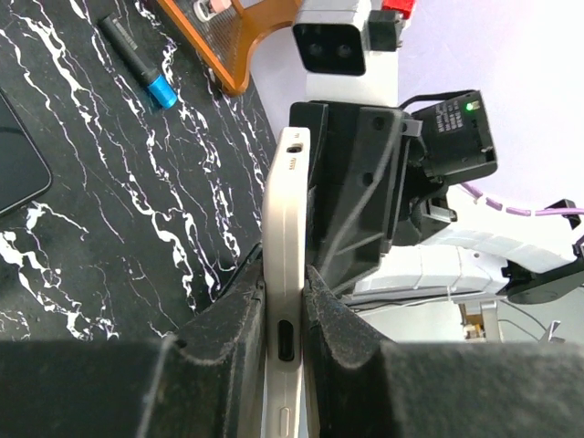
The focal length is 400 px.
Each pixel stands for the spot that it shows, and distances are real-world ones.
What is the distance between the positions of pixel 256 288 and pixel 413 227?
10.74 inches

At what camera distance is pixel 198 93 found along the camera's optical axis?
20.94 inches

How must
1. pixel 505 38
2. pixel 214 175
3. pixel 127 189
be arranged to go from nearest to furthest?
pixel 127 189
pixel 214 175
pixel 505 38

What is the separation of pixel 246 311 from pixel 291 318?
0.84 inches

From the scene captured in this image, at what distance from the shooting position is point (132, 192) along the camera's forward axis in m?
0.39

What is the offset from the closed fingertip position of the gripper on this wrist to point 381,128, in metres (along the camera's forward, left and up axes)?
(0.075, -0.054, 0.071)

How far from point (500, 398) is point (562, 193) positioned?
82.5cm

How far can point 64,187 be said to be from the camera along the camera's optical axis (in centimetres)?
32.0

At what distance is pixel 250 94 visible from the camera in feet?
2.24

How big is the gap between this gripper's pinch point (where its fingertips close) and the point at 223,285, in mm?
370

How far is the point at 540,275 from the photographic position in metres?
0.46

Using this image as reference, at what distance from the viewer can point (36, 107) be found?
310 mm

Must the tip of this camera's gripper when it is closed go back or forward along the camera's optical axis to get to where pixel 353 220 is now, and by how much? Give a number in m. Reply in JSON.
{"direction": "forward", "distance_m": 0.069}

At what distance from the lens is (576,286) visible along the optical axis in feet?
1.50

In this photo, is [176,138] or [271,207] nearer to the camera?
[271,207]

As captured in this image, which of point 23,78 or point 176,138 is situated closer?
point 23,78

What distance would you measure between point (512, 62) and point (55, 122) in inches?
25.59

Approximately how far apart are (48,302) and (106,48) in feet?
0.83

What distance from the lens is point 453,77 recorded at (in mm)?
660

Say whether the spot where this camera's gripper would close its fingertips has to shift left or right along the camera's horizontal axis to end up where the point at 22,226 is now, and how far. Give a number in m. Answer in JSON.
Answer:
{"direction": "left", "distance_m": 0.193}

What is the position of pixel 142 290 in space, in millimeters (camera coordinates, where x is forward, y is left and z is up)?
(377, 144, -69)

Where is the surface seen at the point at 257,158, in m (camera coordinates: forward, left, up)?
(0.665, 0.058, 0.102)

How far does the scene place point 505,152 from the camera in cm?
69.7

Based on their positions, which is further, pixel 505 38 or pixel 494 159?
pixel 505 38

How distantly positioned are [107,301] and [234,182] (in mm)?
281

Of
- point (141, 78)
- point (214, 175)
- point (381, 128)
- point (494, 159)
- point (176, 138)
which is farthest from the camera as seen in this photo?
point (214, 175)

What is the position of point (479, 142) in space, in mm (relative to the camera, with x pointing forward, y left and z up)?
(282, -134, 55)
